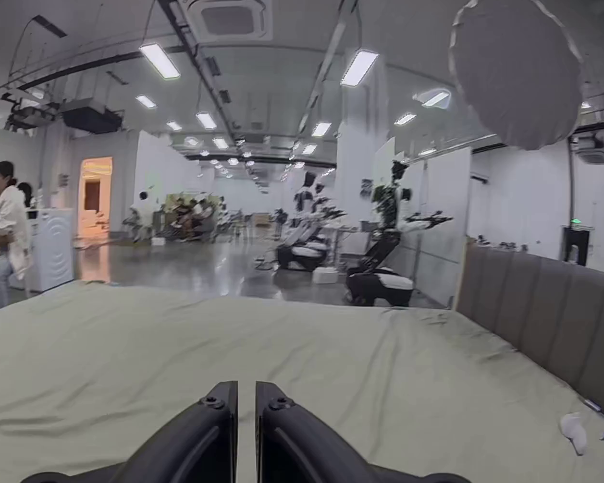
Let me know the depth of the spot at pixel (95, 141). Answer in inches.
238.1 inches
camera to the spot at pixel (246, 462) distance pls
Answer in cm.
30.7 centimeters
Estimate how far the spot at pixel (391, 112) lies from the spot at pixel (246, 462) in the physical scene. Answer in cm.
967.9 centimeters
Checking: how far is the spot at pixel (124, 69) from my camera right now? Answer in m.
5.975 meters
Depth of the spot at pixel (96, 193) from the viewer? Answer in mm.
6303 millimeters
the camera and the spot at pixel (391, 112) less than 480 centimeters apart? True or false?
false
